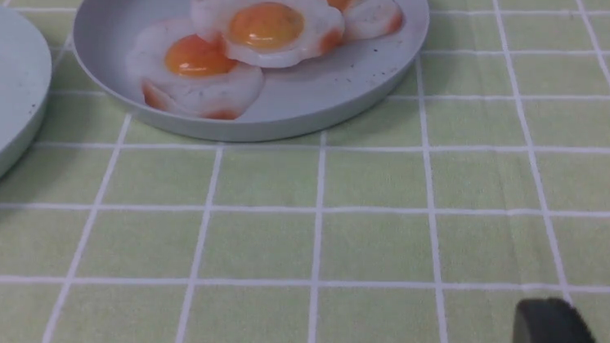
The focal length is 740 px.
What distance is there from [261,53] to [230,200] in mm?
87

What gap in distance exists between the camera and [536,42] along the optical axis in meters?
0.401

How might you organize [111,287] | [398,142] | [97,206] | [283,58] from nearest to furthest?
[111,287] → [97,206] → [398,142] → [283,58]

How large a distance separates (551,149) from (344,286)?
0.407ft

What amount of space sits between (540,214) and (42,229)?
20.8cm

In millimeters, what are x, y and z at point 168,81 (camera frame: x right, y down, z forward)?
(-68, -45, 372)

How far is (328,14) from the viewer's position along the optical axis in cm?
38.9

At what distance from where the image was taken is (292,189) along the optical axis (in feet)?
1.065

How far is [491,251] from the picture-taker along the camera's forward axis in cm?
29.4

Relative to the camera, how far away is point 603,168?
327mm

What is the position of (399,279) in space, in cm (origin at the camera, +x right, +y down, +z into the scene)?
(3.7, 4.2, 28.6)

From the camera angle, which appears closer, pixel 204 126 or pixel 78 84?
pixel 204 126

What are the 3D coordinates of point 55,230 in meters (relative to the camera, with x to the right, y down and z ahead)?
(-0.104, 0.025, 0.313)

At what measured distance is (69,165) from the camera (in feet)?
1.121

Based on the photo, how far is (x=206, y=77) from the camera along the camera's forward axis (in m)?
0.374

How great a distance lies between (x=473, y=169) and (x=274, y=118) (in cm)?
9.2

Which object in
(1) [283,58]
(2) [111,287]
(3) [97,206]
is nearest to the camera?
(2) [111,287]

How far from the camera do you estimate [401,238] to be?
0.302m

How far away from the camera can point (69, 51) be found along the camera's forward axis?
40.9 cm

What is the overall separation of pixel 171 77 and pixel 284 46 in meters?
0.059

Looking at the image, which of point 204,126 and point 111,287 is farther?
point 204,126

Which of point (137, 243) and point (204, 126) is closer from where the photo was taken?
point (137, 243)

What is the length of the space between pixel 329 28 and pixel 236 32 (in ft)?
0.157
